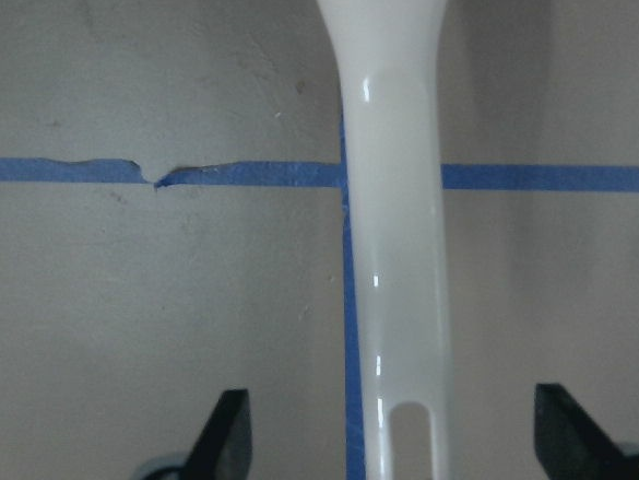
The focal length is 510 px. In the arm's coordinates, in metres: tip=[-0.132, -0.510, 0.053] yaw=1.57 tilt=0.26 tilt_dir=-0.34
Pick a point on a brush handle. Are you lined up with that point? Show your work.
Brush handle: at (382, 3)
Where the gripper would land: (392, 311)
Error right in the picture ≈ -0.001 m
Error up in the picture ≈ 0.116 m
Picture right, in the arm's axes = (cos(yaw), sin(yaw)) = (cos(1.57), sin(1.57)) = (0.001, 1.000)
Picture up, in the arm's axes = (-sin(yaw), cos(yaw)) = (-1.000, 0.001)
Move = error right * picture right + error up * picture up = -0.001 * (0.001, 1.000) + 0.116 * (-1.000, 0.001) = (-0.116, -0.001) m
Target = tip + move = (-0.132, -0.510) + (-0.116, -0.001) = (-0.248, -0.511) m
Distance to move = sqrt((-0.116)^2 + (-0.001)^2) = 0.116 m
Lined up (within 0.02 m)? 0.116 >= 0.02, so no
